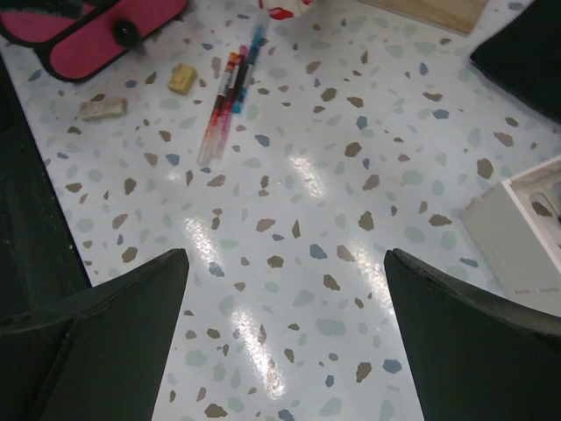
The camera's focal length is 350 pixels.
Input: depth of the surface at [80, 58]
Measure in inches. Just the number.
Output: 15.6
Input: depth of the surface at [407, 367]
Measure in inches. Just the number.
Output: 11.9
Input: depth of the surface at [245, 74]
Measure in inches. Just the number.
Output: 15.4
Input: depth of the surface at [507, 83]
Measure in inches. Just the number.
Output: 13.4
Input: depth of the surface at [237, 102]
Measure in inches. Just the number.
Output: 15.1
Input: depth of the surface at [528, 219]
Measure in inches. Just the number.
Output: 9.3
